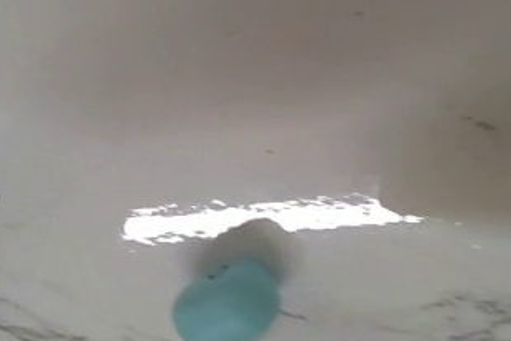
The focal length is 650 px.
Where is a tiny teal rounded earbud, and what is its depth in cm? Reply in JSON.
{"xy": [226, 310], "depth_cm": 12.0}
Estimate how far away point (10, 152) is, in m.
0.135
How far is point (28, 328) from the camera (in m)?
0.157
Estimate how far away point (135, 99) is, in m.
0.120
